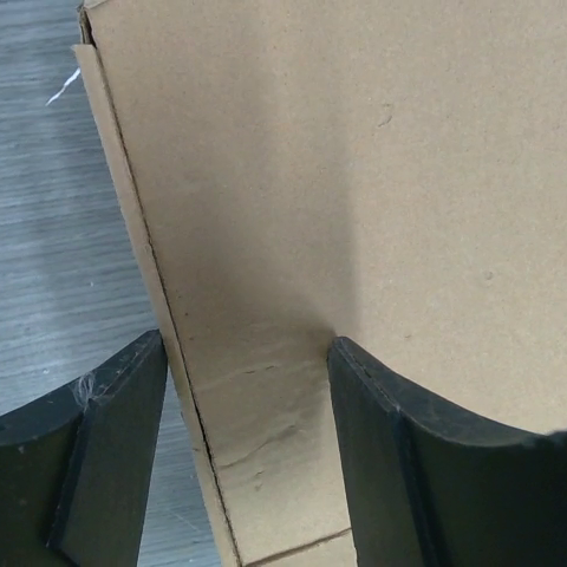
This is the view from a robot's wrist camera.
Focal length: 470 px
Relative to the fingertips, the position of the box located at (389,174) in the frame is higher.
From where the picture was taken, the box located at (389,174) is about 144 millimetres away.
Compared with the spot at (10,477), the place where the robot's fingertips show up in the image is higher.
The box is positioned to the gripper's right.
